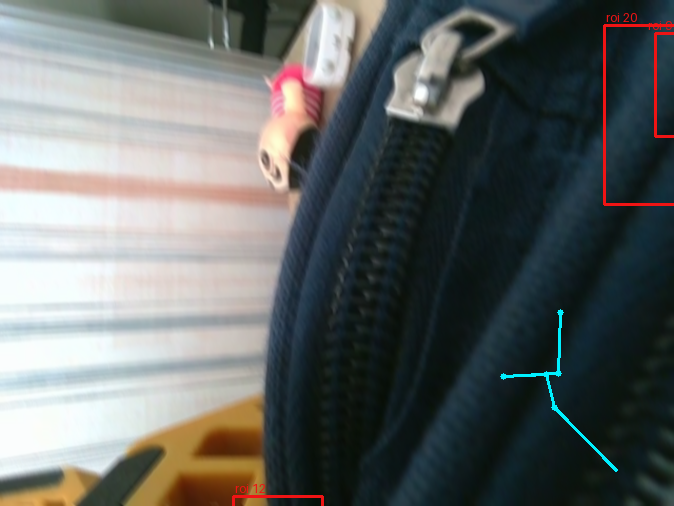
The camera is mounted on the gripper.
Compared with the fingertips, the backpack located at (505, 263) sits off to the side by 3.1 cm to the right.
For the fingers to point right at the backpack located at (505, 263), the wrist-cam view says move up.
